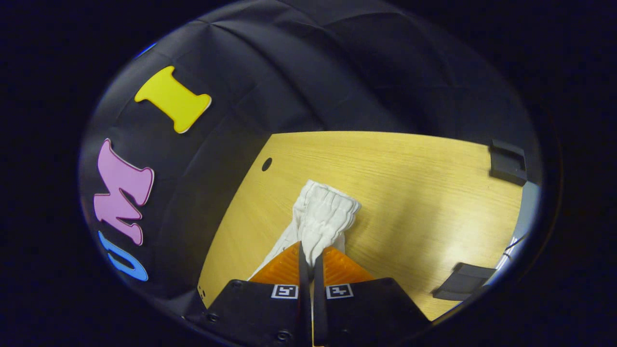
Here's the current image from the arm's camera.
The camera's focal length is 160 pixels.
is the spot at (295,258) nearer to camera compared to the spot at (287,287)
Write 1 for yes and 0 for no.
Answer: 0
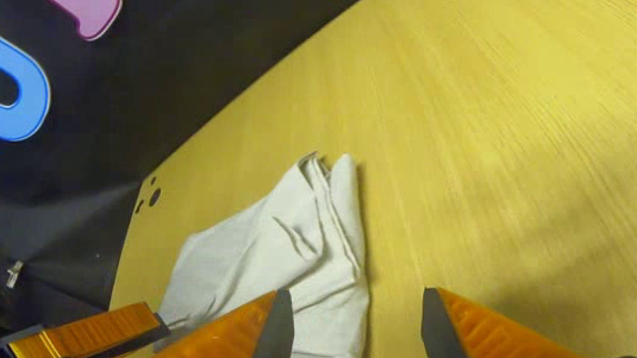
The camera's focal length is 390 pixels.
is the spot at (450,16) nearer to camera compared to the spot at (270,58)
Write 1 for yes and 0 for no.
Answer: 1
